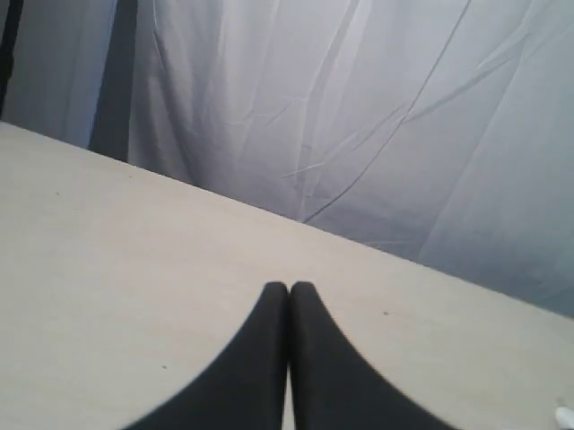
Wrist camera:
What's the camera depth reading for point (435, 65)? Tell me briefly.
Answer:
76.1cm.
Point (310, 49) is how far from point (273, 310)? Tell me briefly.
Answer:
Somewhere around 73.2cm.
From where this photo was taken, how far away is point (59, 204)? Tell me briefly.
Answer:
Depth: 52.3cm.
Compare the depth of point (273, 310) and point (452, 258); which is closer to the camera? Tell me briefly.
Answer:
Point (273, 310).
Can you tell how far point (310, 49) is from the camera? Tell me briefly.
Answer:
Somewhere near 77.3cm.
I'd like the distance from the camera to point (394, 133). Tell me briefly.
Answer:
Depth: 80.4cm.
